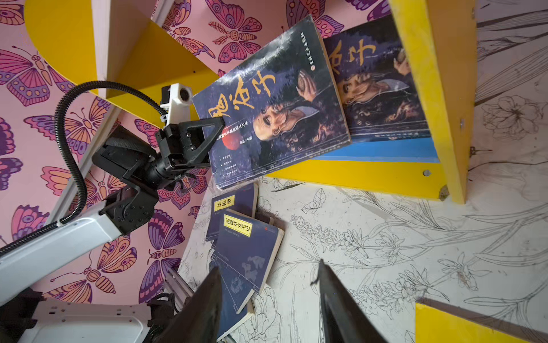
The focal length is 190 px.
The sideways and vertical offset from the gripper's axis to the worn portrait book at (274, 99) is 0.4 in right and 1.9 in up.
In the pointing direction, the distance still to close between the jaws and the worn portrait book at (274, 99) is 7.9 in.
